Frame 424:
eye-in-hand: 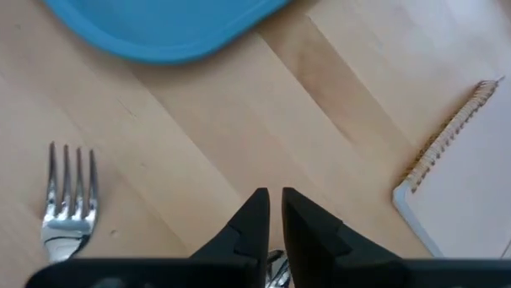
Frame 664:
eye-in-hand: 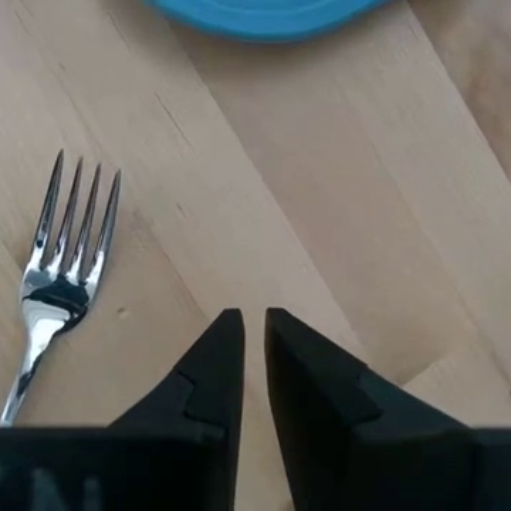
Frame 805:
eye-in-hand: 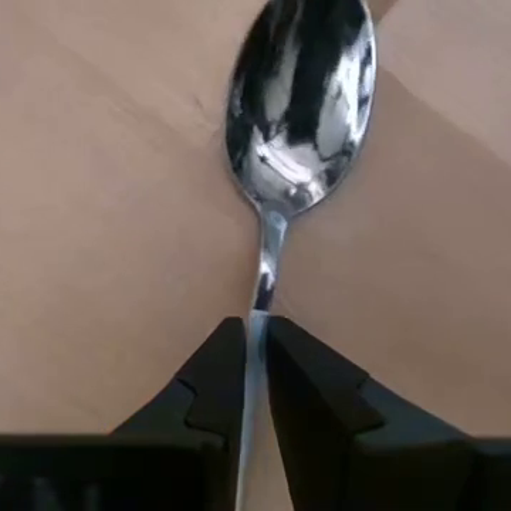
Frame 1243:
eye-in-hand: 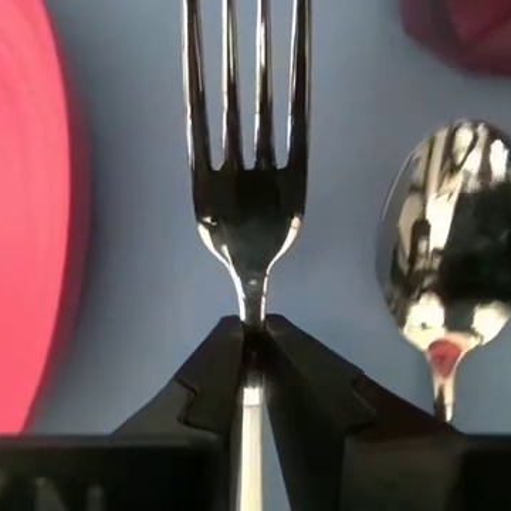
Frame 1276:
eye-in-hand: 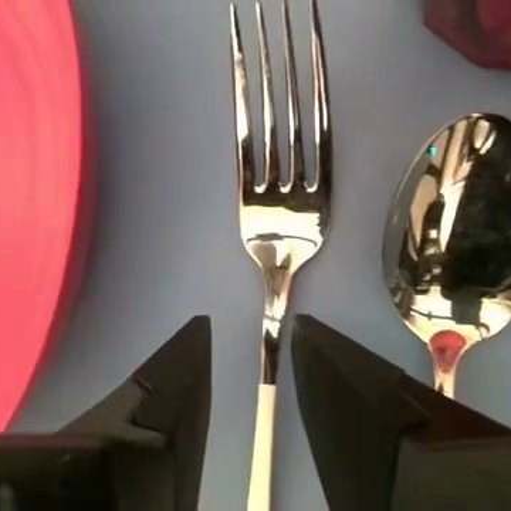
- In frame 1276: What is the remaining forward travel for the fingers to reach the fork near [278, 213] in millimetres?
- 23 millimetres
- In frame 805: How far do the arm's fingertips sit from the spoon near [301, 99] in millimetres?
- 56 millimetres
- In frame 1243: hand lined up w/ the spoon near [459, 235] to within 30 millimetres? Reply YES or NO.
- NO
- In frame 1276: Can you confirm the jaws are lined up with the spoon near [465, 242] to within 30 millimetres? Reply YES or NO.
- NO
